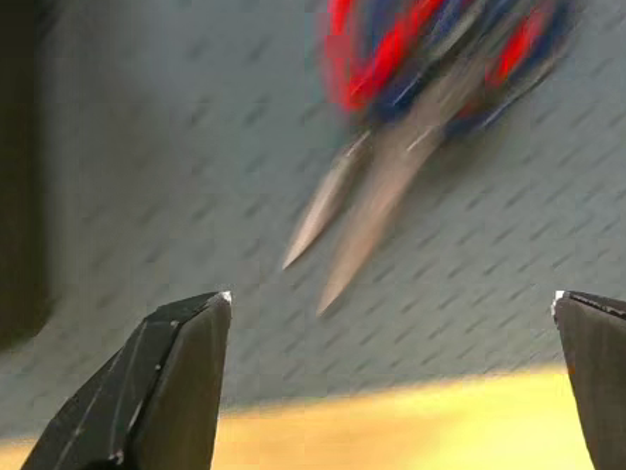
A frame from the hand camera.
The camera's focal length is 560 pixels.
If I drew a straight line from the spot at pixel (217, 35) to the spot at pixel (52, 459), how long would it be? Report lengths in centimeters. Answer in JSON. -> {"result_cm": 18.5}
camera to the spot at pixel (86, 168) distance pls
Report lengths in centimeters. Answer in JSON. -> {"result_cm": 24.0}
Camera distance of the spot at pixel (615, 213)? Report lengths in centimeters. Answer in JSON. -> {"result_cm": 32.0}
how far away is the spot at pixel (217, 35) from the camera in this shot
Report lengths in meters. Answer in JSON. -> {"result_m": 0.218}
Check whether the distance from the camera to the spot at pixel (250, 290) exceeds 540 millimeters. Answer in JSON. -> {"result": false}
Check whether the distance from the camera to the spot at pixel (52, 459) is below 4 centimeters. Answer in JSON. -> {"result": false}
